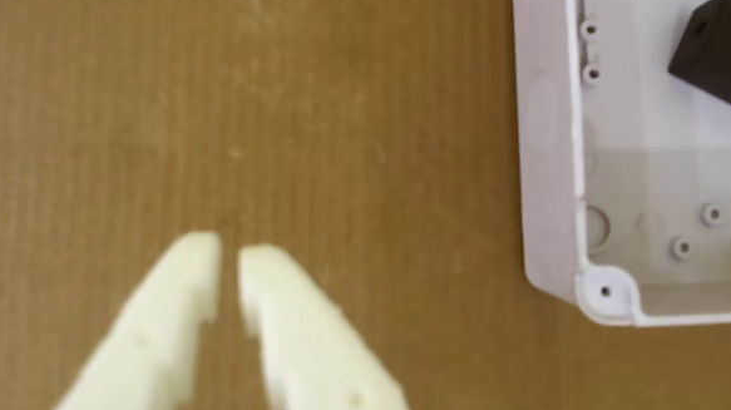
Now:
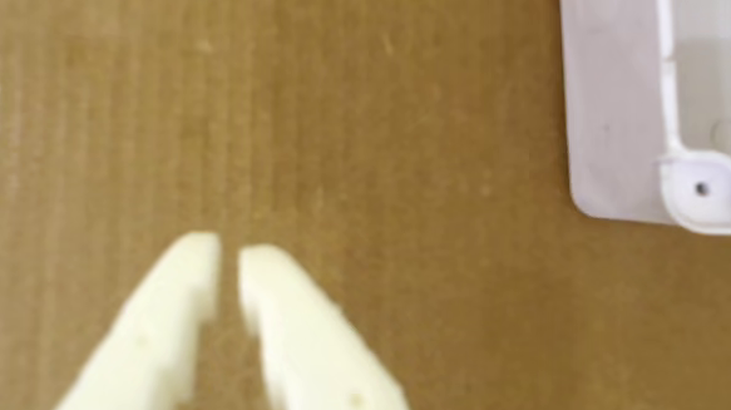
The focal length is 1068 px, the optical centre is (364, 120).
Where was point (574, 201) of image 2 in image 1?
[527, 277]
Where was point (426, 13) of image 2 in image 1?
[411, 125]
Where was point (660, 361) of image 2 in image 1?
[594, 405]
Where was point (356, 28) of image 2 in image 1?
[355, 138]
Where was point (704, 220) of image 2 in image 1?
[606, 314]
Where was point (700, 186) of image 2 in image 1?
[604, 289]
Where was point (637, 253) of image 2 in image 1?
[577, 319]
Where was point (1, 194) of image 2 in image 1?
[77, 273]
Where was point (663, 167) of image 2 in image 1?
[577, 276]
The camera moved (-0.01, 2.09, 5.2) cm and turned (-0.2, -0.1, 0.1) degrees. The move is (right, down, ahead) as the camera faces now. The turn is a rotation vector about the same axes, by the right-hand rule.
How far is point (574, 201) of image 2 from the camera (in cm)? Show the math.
In image 1: (527, 277)
Lens distortion: small
Without the rotation = (527, 277) rotated by (0.2, 0.1, -0.1) degrees = (529, 273)
Shift in y = 273 - 201 = 72 px
Pixels from centre = 273 - 120 = 153 px
Depth = (focal length * move down - pixels from centre * move ahead) / shift = (1068 * 2.09 - 153 * 5.2) / 72 = (2232.12 - 795.6) / 72 = 1436.52 / 72 = 20.0 cm
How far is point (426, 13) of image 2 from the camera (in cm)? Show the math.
In image 1: (411, 125)
Lens distortion: small
Without the rotation = (411, 125) rotated by (0.2, 0.1, -0.1) degrees = (413, 121)
Shift in y = 121 - 13 = 108 px
Pixels from centre = 121 - 120 = 1 px
Depth = (focal length * move down - pixels from centre * move ahead) / shift = (1068 * 2.09 - 1 * 5.2) / 108 = (2232.12 - 5.2) / 108 = 2226.92 / 108 = 20.6 cm
